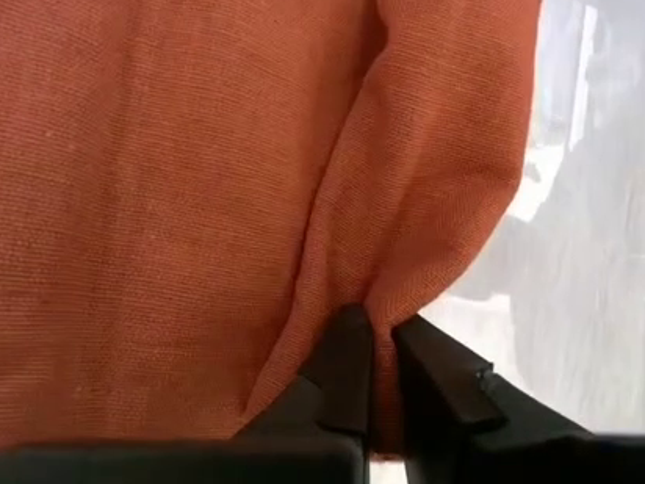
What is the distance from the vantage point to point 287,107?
0.109 meters

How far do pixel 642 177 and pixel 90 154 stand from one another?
0.192m

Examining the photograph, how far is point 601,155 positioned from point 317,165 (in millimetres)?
115

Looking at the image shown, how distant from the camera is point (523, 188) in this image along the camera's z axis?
150 mm

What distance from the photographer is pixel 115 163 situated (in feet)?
0.299

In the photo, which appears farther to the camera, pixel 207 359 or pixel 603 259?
pixel 603 259

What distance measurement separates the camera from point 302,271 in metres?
0.110

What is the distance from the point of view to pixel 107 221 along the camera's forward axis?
0.091 m

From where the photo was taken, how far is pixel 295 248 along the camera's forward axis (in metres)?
0.111

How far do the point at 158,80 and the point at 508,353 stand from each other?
120 mm

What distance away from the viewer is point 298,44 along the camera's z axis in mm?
110

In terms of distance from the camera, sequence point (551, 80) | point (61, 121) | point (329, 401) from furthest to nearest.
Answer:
point (551, 80), point (61, 121), point (329, 401)

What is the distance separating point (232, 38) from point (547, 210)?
0.357 ft

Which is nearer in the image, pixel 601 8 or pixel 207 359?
pixel 207 359

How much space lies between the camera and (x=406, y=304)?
99 mm

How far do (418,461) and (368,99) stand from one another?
0.248ft

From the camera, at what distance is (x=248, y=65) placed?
0.338 ft

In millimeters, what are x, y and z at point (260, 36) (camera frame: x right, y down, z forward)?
(-13, -42, 104)

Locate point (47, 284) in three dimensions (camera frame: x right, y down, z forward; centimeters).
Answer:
(-4.7, 0.7, 8.6)

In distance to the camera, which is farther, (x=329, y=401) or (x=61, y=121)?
(x=61, y=121)

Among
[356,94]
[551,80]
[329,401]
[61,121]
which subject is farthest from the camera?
[551,80]

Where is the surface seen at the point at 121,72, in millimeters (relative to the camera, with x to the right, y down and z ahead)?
(-36, -30, 91)

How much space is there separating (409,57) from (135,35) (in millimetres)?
55
